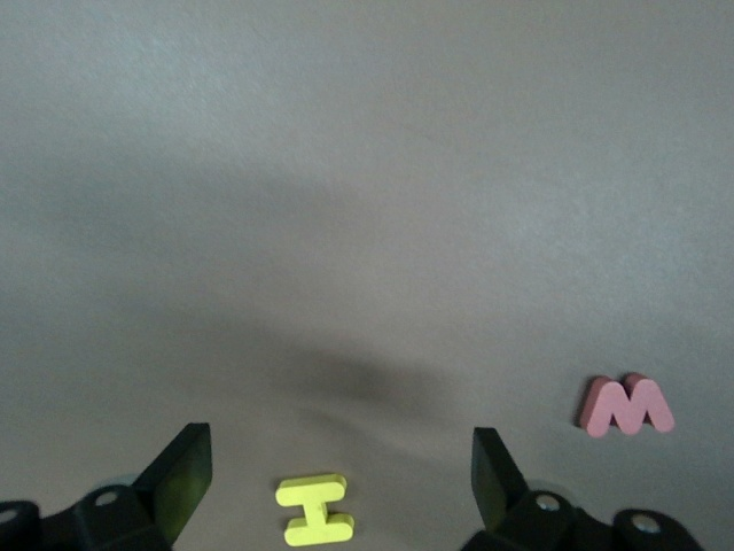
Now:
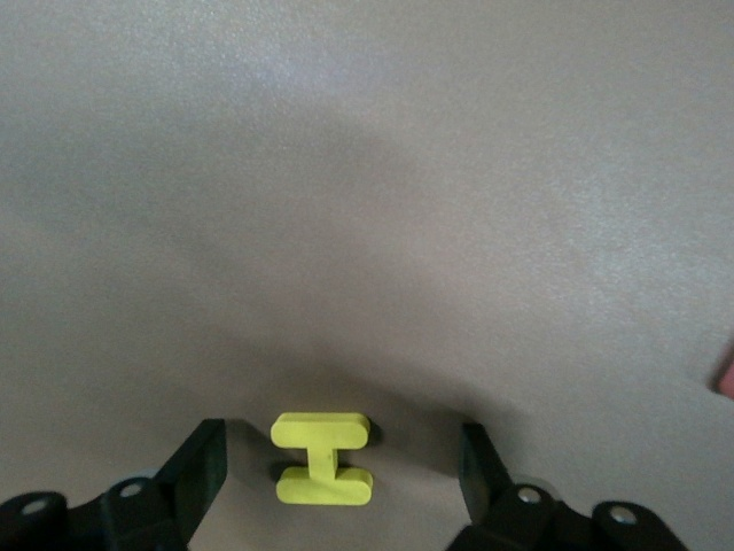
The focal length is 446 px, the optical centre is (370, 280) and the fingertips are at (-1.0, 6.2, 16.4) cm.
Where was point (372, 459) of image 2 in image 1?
[351, 505]
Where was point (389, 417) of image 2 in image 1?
[360, 476]
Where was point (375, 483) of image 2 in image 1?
[356, 523]
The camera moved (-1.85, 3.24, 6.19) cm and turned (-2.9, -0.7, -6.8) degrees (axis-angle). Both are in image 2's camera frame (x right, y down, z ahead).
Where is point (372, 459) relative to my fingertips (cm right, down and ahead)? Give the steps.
Match in image 1: (351, 505)
Lens distortion: small
Without the rotation = (351, 505) rotated by (2.9, 0.7, 6.8) degrees = (332, 474)
Shift in x = 332 - 372 = -40 px
Pixels from centre = 332 - 370 = -38 px
Depth = (focal length * move right - pixels from centre * move ahead) / shift = (446 * (-1.85) - (-38) * 6.19) / (-40) = (-825.1 - (-235.22)) / (-40) = -589.88 / (-40) = 14.7 cm
Right of the camera = (x - centre x) * depth / focal length = (372 - 370) * 14.7 / 446 = 0.1 cm
Down from the camera = (y - centre y) * depth / focal length = (459 - 280) * 14.7 / 446 = 5.9 cm
From the fingertips = (right, down, depth) - fingertips = (0.1, 5.9, 14.7) - (-1.0, 6.2, 16.4) = (1.1, -0.3, -1.7) cm
Would closing now pinch that exact spot? yes
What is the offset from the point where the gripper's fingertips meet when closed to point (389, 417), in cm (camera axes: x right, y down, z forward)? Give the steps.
Match in image 1: (360, 476)
Lens distortion: small
Without the rotation = (360, 476) rotated by (2.9, 0.7, 6.8) degrees = (344, 447)
Shift in x = 344 - 389 = -45 px
Pixels from centre = 344 - 370 = -26 px
Depth = (focal length * move right - pixels from centre * move ahead) / shift = (446 * (-1.85) - (-26) * 6.19) / (-45) = (-825.1 - (-160.94)) / (-45) = -664.16 / (-45) = 14.8 cm
Right of the camera = (x - centre x) * depth / focal length = (389 - 370) * 14.8 / 446 = 0.6 cm
Down from the camera = (y - centre y) * depth / focal length = (417 - 280) * 14.8 / 446 = 4.5 cm
From the fingertips = (right, down, depth) - fingertips = (0.6, 4.5, 14.8) - (-1.0, 6.2, 16.4) = (1.6, -1.7, -1.6) cm
Would closing now pinch that exact spot? maybe
